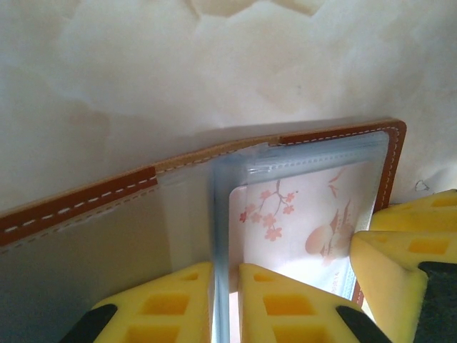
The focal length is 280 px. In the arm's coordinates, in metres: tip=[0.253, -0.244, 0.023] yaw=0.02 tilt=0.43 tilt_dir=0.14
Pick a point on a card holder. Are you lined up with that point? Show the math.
Card holder: pixel (76, 246)
Going straight down, the gripper lands at: (226, 276)
Gap right in the image ≈ -0.041 m
Gap up in the image ≈ 0.022 m
Image right, in the arm's axes = (cos(yaw), sin(yaw)) = (cos(0.02), sin(0.02)) = (1.000, 0.020)
Image up, in the arm's axes = (-sin(yaw), cos(yaw)) = (-0.020, 1.000)
Move = gap right * image right + gap up * image up = -0.041 * (1.000, 0.020) + 0.022 * (-0.020, 1.000) = (-0.041, 0.021) m
New position = tip + move = (0.253, -0.244) + (-0.041, 0.021) = (0.212, -0.223) m
Length of the move = sqrt((-0.041)^2 + 0.021^2) = 0.046 m
Lined up (within 0.02 m)? 0.046 >= 0.02, so no
